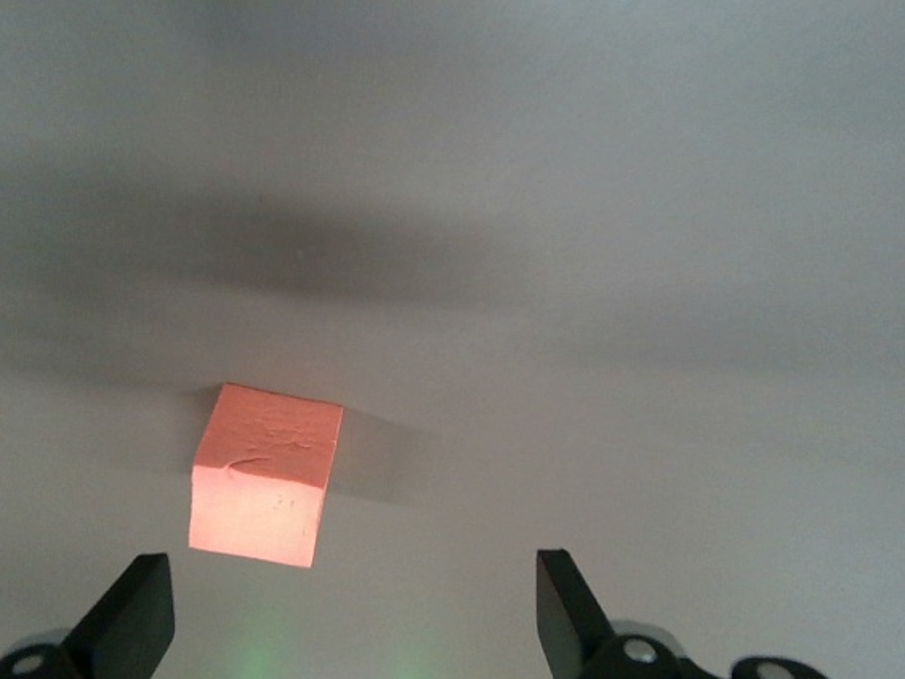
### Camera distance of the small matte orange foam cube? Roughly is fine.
~29 cm

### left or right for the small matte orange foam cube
Left

